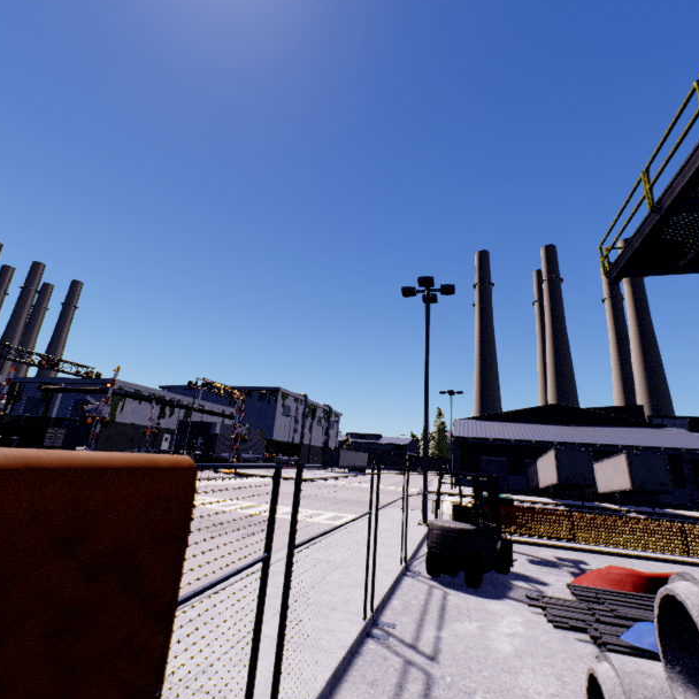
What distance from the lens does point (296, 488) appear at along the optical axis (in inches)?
130

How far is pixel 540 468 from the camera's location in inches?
1375

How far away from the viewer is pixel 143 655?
1.54 metres

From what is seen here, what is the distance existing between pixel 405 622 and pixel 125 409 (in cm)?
6087

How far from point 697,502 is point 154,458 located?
53.5 metres

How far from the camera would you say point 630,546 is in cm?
1231

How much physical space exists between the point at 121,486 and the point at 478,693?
15.7 ft

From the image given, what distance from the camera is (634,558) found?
11511 millimetres

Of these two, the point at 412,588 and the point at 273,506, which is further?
the point at 412,588

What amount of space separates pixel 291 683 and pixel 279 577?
338 cm

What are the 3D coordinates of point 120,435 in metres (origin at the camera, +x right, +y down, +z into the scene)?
(-33.66, 12.64, 54.92)

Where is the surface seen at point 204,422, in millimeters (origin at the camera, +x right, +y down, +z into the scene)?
(-24841, 12556, 63654)

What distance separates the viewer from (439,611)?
6.30m

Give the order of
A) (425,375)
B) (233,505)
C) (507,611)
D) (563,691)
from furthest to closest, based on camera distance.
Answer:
1. (233,505)
2. (425,375)
3. (507,611)
4. (563,691)

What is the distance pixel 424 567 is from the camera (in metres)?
8.90

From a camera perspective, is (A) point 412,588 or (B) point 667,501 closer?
(A) point 412,588

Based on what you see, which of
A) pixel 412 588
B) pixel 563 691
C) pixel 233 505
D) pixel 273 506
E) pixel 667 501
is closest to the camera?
pixel 273 506

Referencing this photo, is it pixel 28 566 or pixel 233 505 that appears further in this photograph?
pixel 233 505

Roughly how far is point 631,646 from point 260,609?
5231mm

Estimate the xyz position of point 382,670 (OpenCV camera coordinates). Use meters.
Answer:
(0.39, 3.80, 4.40)

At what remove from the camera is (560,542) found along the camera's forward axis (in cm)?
1265

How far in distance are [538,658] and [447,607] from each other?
179 cm

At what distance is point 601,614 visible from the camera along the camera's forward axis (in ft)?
19.1
